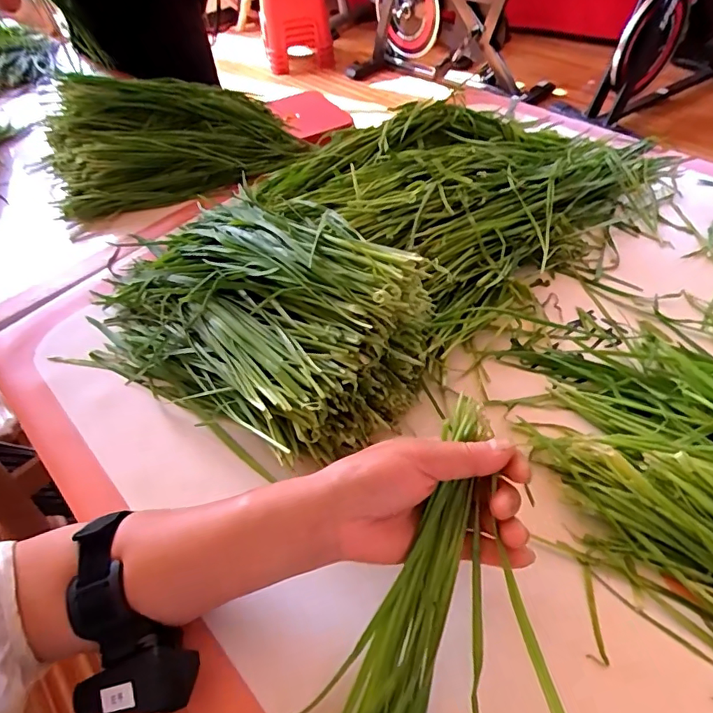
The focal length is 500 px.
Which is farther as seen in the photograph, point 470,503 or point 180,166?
point 180,166

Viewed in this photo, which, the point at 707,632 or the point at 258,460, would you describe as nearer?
the point at 707,632

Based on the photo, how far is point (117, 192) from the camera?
61.2 centimetres

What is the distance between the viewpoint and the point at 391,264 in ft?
1.185

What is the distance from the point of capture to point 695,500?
1.051ft

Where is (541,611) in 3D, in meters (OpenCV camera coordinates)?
(0.114, 0.156, 0.305)

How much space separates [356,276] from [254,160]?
0.388 m

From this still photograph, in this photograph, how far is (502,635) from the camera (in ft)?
0.979

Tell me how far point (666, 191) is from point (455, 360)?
38.3cm

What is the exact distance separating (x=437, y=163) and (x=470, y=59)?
2.181 meters

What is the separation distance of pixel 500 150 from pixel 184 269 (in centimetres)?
37.6

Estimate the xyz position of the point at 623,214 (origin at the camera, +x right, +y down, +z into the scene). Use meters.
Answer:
(0.305, -0.162, 0.568)

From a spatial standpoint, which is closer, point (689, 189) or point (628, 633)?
point (628, 633)

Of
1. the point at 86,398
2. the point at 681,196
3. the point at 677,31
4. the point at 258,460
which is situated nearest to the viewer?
the point at 258,460

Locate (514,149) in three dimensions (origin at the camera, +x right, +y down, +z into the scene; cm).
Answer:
(18.6, -24.4, 58.5)

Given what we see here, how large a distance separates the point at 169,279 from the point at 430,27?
2507 mm

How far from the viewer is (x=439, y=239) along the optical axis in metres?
0.479

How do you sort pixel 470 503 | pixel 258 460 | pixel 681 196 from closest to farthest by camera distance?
pixel 470 503 → pixel 258 460 → pixel 681 196

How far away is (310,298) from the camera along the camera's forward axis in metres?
0.381

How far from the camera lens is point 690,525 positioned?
1.013ft

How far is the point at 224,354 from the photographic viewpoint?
1.319 ft

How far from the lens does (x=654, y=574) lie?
1.049 ft

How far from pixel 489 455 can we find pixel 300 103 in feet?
4.266
